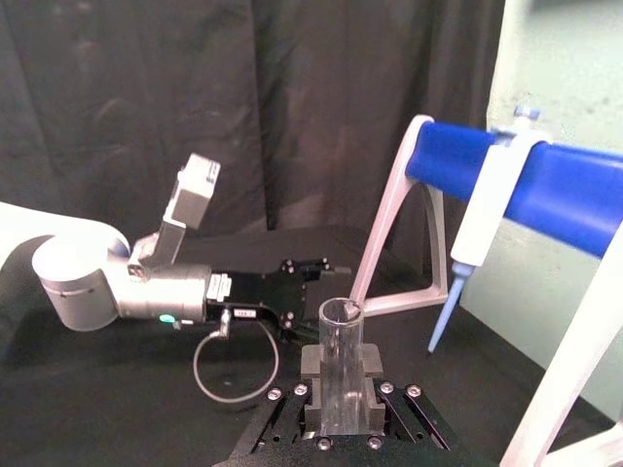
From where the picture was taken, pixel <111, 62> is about 63.0 centimetres away.
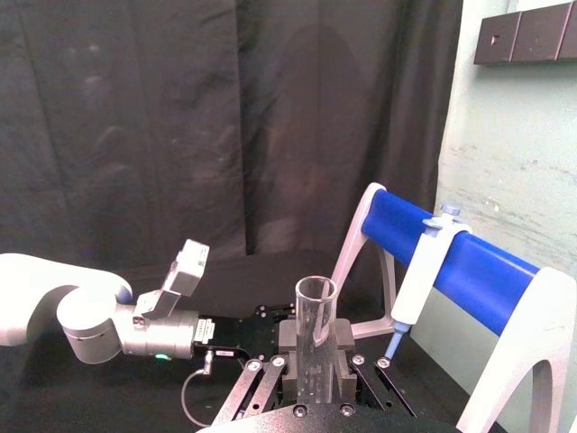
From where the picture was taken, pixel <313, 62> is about 77.2 centimetres away.
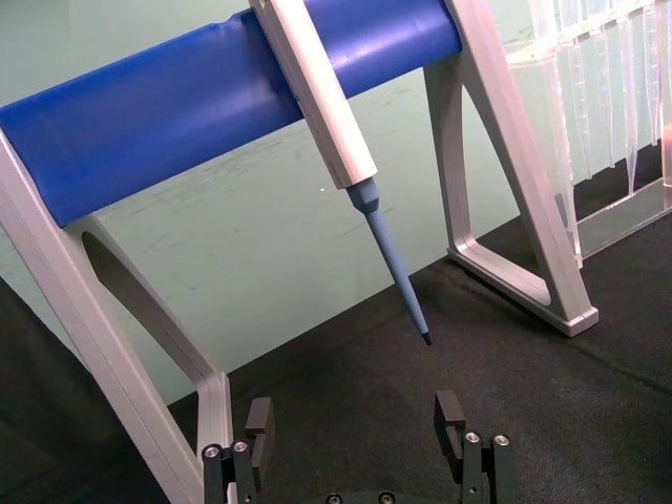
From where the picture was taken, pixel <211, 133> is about 24.2 centimetres away.
